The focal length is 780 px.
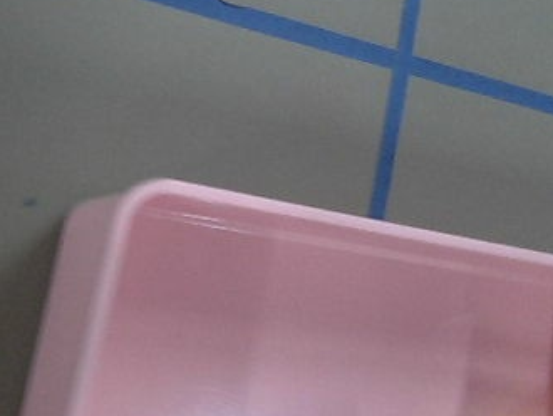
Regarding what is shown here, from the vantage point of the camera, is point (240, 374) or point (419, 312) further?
point (419, 312)

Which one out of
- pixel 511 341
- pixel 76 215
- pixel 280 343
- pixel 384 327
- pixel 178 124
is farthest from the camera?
pixel 511 341

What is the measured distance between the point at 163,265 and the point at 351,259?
0.100 metres

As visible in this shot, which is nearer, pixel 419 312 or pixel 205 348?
pixel 205 348

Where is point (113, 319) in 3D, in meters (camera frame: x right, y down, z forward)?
(-0.071, 0.048, 0.336)

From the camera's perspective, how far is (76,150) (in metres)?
0.328

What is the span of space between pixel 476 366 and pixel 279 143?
0.170m

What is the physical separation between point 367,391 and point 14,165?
0.209m

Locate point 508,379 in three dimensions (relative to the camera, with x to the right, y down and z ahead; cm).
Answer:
(12.8, 9.5, 44.9)

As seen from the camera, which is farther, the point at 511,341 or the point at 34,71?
the point at 511,341

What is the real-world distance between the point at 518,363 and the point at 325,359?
0.127 meters

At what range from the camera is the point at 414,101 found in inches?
16.27

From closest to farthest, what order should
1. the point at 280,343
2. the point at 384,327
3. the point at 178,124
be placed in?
the point at 178,124
the point at 280,343
the point at 384,327

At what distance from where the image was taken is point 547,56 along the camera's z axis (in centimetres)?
45.7

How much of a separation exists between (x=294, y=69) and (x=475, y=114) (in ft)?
0.378

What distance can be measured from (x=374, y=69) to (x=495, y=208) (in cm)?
10.9

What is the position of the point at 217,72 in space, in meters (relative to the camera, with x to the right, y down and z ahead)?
(-0.028, -0.063, 0.358)

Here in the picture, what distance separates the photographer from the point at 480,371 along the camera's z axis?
44.0 cm

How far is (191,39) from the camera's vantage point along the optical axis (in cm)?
35.0

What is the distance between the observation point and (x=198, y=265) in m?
0.353

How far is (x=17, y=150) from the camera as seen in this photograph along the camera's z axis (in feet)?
1.036

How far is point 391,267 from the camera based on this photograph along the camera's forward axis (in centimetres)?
40.6

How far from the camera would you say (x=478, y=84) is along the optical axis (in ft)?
1.421
